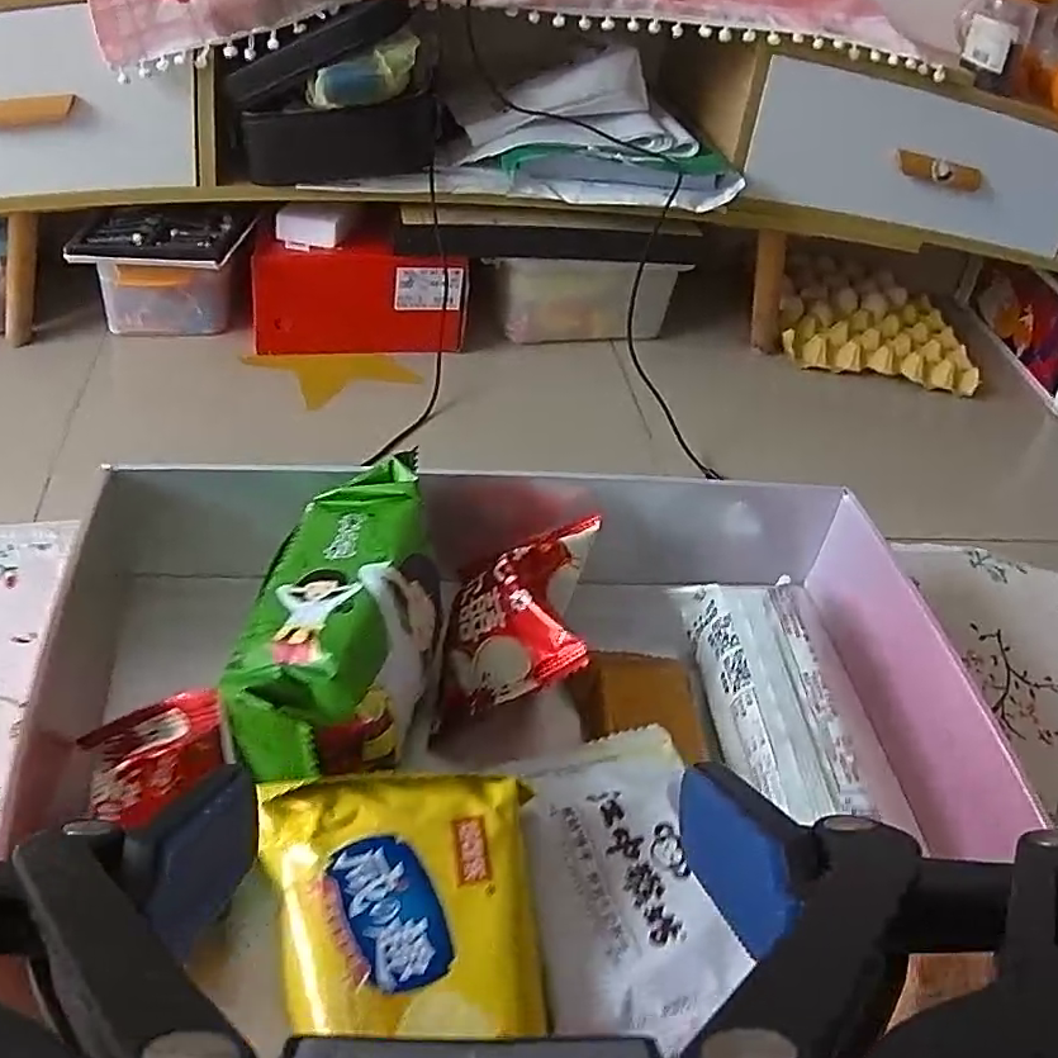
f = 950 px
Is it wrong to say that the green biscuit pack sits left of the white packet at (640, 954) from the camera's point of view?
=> No
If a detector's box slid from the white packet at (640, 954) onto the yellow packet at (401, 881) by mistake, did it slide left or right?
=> Left
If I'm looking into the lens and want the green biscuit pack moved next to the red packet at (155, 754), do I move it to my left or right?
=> Right
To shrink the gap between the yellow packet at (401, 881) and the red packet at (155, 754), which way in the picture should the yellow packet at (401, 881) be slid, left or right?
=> Left
